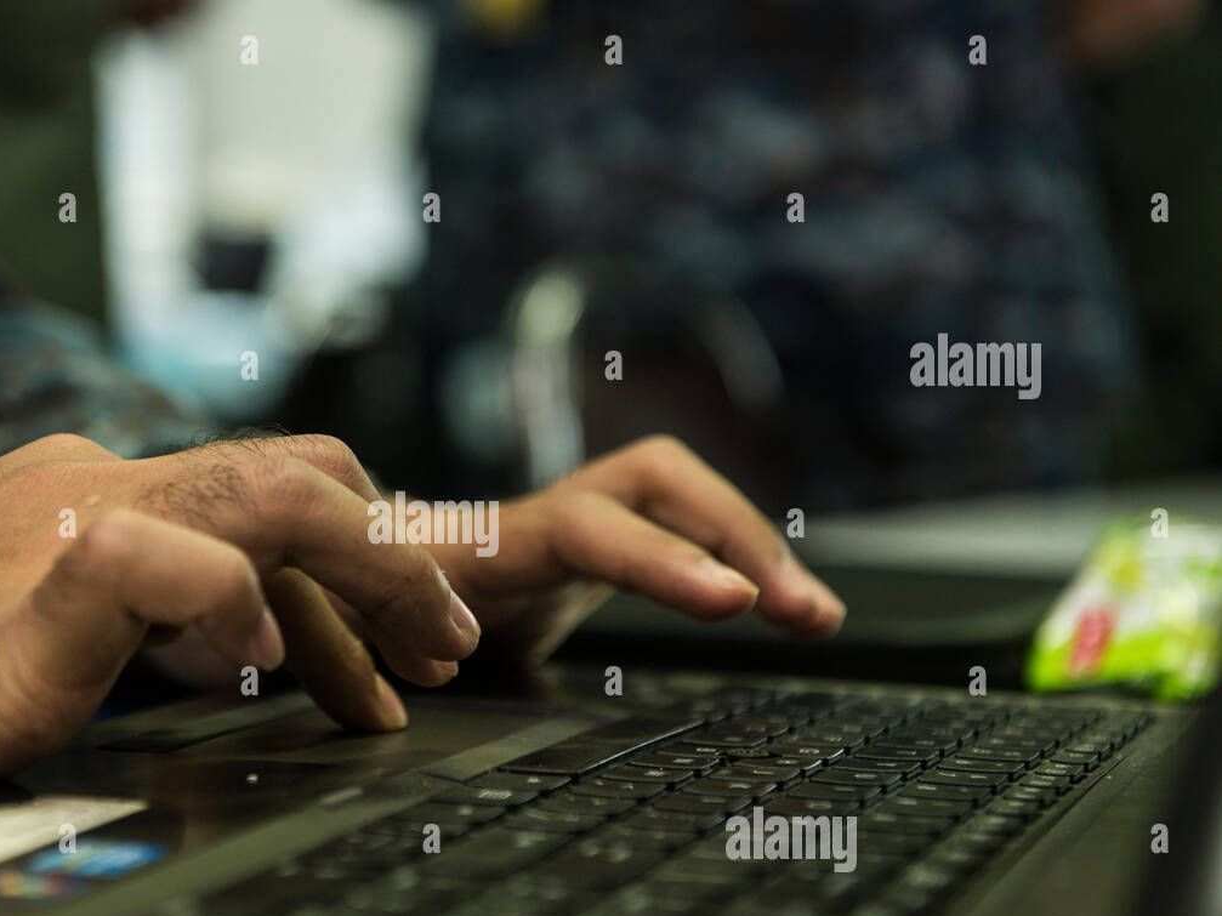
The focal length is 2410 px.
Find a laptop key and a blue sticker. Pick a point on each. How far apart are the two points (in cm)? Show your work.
Laptop key: at (597, 746), depth ≈ 49.0 cm
Blue sticker: at (97, 858), depth ≈ 39.1 cm
Offset in the image plane ≈ 8.9 cm
Depth offset = 49.0 − 39.1 = 9.9 cm
Straight-line distance = √(offset in the image plane² + depth offset²) = √(8.9² + 9.9²) = 13.3 cm
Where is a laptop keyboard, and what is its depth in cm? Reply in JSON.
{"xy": [663, 854], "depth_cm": 39.3}
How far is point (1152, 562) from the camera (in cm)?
67.2
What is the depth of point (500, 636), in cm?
63.0
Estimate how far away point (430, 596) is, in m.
0.487
